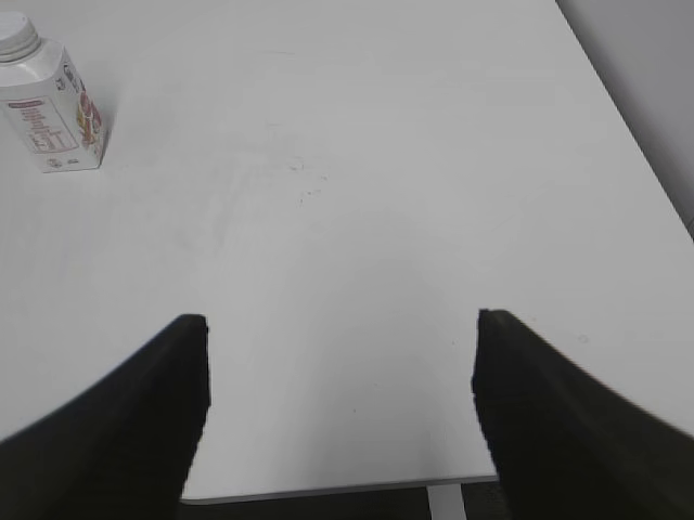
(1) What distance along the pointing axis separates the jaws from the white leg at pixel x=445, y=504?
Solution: Approximately 0.130 metres
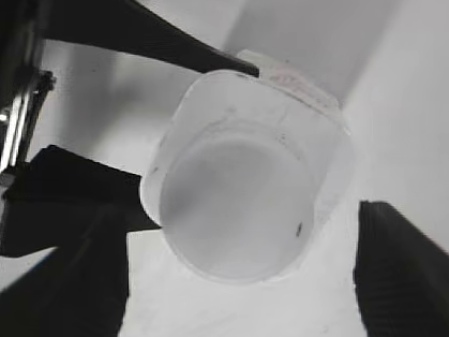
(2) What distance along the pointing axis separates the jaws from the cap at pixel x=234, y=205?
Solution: Approximately 0.012 metres
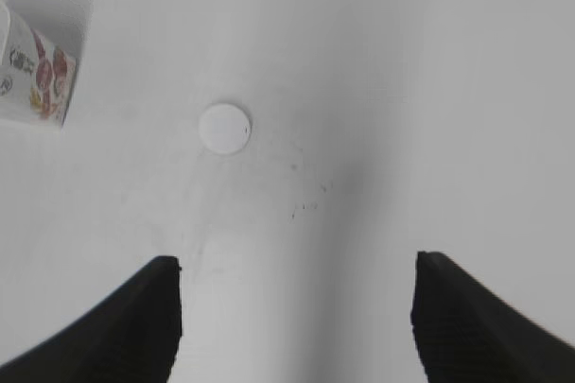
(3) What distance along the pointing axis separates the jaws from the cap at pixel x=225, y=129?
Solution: Approximately 0.244 metres
